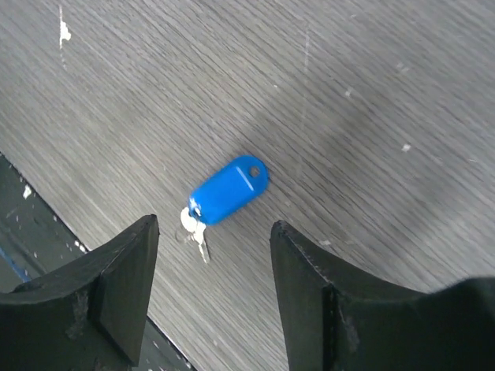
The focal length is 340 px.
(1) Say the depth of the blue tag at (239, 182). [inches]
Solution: 6.6 inches
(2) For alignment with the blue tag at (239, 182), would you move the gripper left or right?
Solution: right
